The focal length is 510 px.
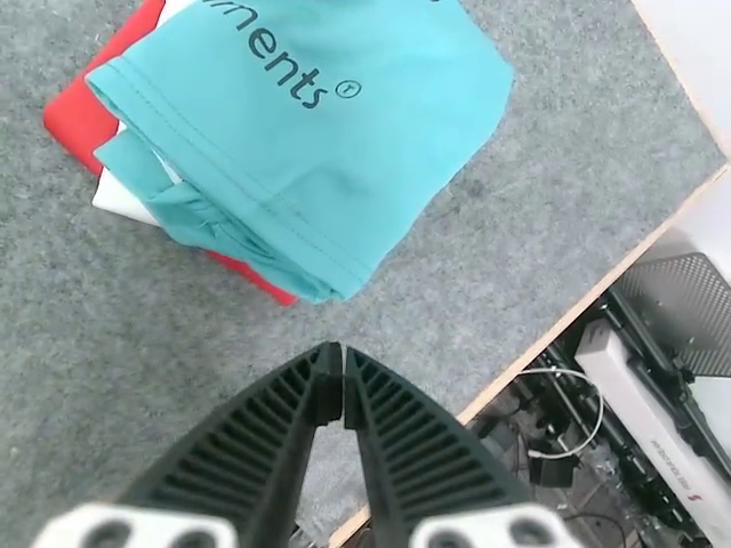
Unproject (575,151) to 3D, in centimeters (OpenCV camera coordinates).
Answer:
(13.4, -8.4, 35.0)

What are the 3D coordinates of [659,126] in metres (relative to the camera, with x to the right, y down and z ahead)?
(0.204, -0.107, 0.373)

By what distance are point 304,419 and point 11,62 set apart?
0.26m

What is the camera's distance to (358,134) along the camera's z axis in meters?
0.23

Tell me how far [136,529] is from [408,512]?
39 millimetres

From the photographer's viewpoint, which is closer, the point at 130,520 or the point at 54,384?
the point at 130,520

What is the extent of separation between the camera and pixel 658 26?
1.270 ft

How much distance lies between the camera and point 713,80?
19.27 inches

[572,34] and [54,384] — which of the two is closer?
[54,384]

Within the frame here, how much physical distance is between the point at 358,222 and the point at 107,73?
0.387 feet

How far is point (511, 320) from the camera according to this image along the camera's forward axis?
324 millimetres

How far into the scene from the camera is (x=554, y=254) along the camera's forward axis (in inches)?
13.29

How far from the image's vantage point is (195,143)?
21.6cm

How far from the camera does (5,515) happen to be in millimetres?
235

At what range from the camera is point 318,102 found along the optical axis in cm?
23.0

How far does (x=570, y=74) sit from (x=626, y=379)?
2.520 feet

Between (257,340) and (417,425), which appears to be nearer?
(417,425)

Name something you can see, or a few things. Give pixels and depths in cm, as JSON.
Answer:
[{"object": "red shirt", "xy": [80, 105], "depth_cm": 24.4}, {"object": "white shirt", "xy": [123, 194], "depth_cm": 23.5}, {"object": "teal shirt", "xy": [332, 137], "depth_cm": 22.6}]
